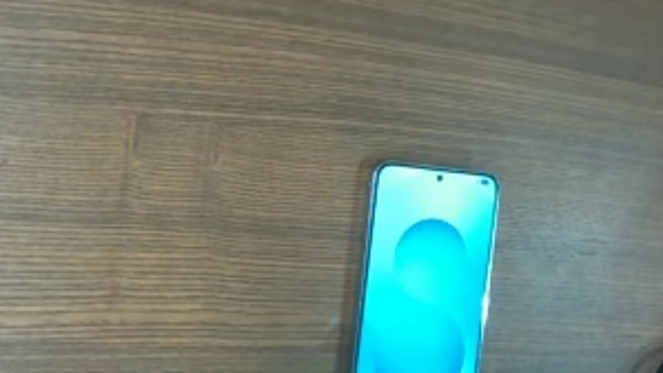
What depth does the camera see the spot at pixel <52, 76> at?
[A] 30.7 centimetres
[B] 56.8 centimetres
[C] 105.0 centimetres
A
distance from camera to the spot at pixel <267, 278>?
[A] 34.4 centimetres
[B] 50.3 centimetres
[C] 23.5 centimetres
A
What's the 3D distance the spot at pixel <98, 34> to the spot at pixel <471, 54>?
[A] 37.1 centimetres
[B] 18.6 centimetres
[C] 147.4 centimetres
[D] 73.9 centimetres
B
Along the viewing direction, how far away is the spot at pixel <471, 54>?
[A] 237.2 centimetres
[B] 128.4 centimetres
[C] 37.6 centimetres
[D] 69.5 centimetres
C
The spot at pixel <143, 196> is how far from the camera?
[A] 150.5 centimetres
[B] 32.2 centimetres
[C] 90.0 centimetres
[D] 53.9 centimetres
B
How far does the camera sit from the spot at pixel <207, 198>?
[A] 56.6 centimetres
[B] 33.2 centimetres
B
